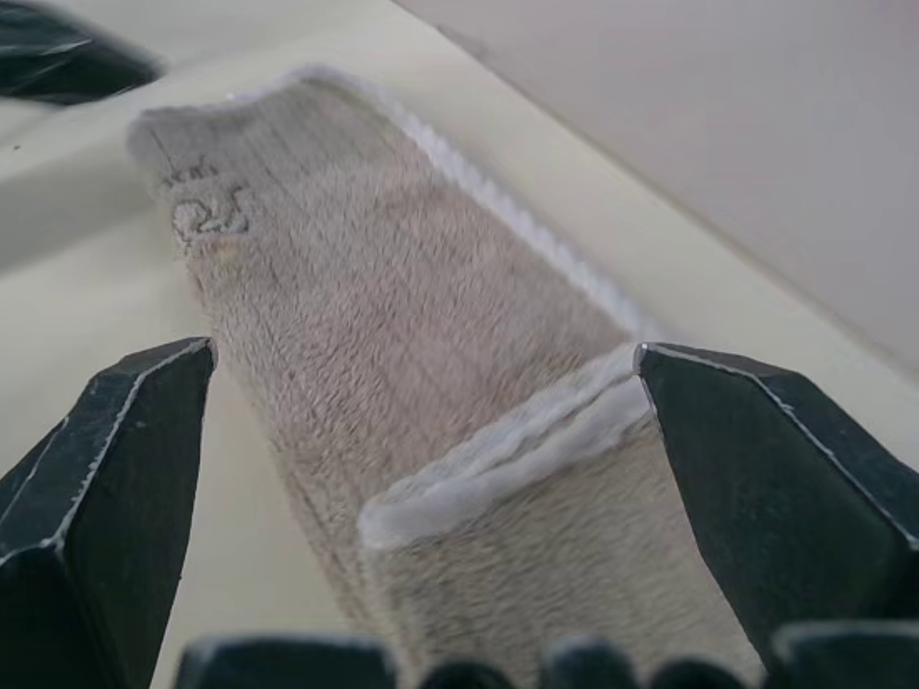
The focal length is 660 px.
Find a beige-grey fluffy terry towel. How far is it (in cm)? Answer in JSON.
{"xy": [427, 354], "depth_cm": 17.8}
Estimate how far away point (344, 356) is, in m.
0.180
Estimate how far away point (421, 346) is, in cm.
18.0
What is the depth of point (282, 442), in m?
0.167
